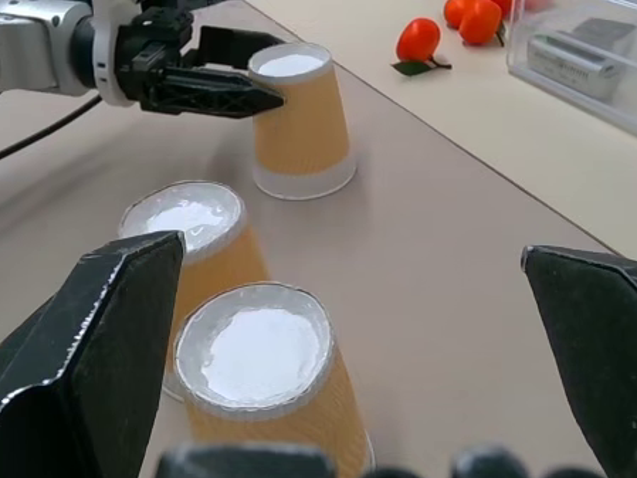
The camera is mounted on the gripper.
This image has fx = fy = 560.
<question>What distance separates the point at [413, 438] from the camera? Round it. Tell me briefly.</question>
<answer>About 25 cm.</answer>
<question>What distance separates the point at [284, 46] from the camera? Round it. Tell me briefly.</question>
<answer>About 37 cm.</answer>
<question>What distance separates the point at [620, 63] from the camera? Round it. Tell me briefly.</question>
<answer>About 39 cm.</answer>
